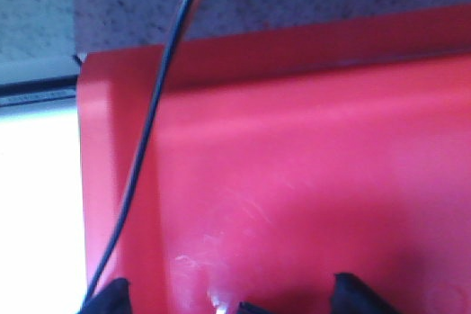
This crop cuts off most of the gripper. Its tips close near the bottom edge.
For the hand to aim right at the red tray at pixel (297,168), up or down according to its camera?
up
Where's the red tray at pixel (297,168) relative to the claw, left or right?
right
